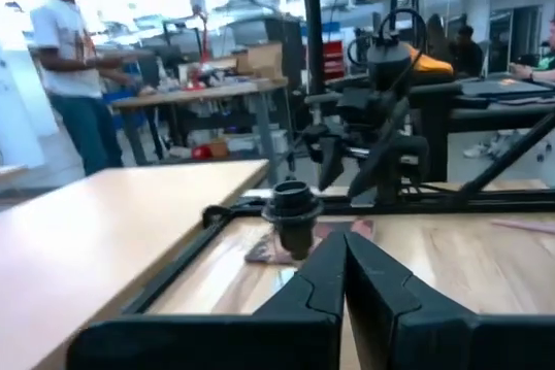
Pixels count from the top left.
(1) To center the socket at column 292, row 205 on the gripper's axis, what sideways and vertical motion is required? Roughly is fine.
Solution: 29 mm to the left / 56 mm down.
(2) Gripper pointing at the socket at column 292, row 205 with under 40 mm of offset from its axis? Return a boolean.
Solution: False
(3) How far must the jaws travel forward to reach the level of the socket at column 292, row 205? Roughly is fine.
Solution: Roughly 165 mm.
